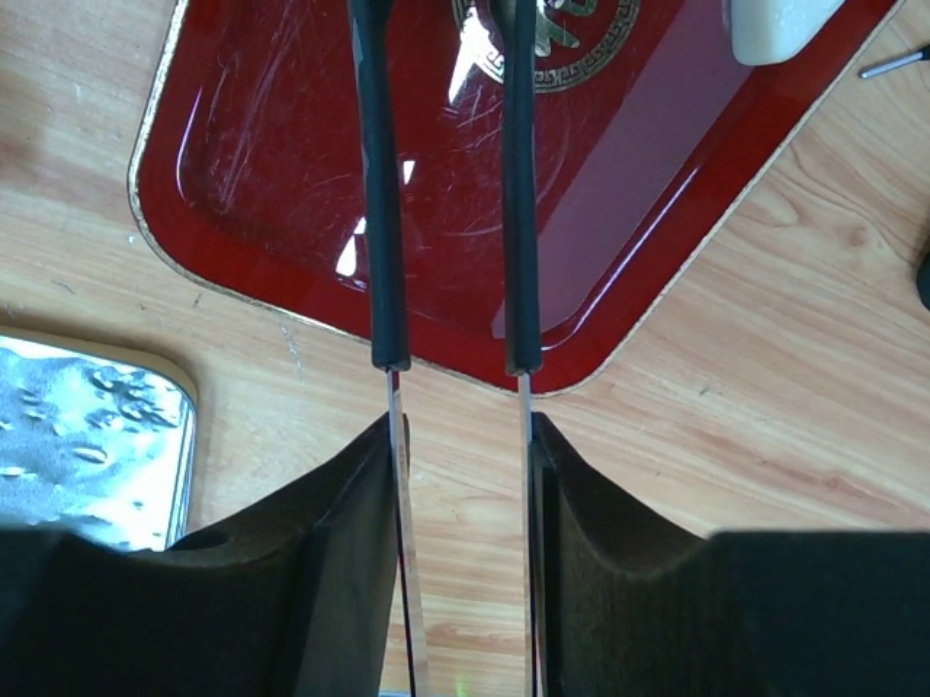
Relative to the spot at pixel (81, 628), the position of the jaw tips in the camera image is higher.
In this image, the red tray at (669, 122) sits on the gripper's right.
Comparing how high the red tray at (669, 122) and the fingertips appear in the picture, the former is higher.
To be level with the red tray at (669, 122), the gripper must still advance 0.11m.
